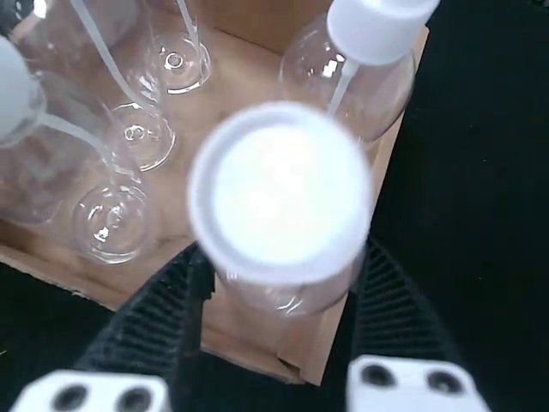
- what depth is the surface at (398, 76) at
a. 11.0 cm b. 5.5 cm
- a. 11.0 cm
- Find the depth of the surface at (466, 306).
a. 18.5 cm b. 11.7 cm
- a. 18.5 cm
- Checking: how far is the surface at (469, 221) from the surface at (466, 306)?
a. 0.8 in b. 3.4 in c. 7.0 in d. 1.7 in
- d. 1.7 in
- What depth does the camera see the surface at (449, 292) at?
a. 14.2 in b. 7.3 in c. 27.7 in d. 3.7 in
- b. 7.3 in
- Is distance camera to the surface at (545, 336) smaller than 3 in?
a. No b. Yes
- a. No
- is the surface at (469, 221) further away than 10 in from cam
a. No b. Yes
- a. No
